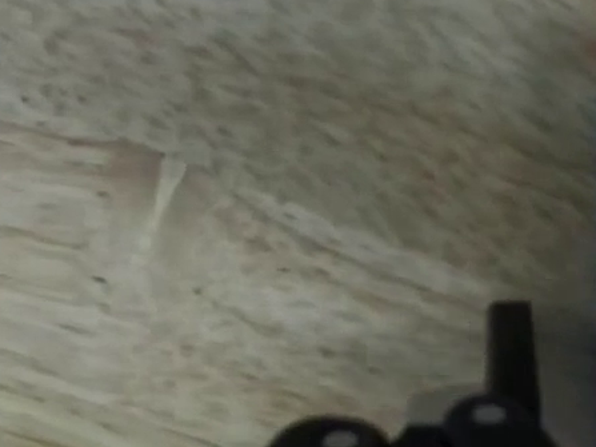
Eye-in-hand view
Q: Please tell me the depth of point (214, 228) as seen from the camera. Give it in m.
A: I'd say 0.178m.
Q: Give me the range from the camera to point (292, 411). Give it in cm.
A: Roughly 18.7cm from the viewpoint.
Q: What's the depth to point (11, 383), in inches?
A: Somewhere near 7.7in.
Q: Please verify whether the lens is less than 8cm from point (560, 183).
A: No
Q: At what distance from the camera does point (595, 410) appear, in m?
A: 0.174m.
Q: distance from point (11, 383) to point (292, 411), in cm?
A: About 5.2cm, straight-line.
